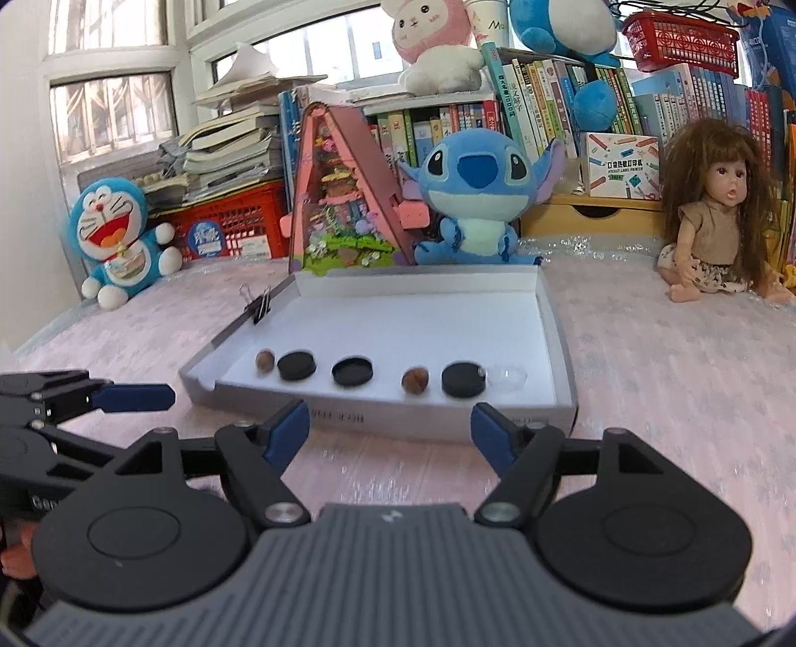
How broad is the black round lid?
1.3 in

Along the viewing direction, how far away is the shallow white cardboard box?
10.6 in

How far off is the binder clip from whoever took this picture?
15.2 in

